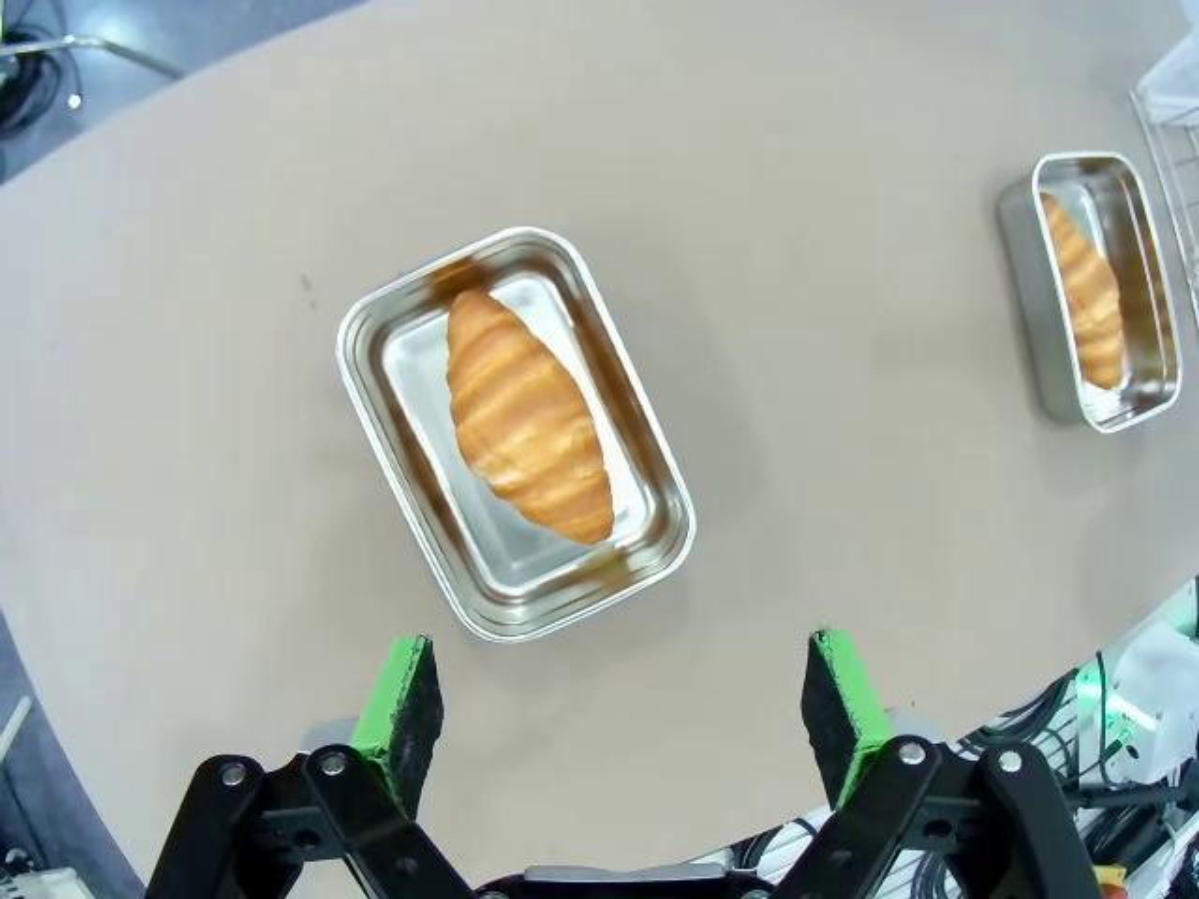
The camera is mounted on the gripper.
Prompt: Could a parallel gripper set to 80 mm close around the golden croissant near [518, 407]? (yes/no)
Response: Yes

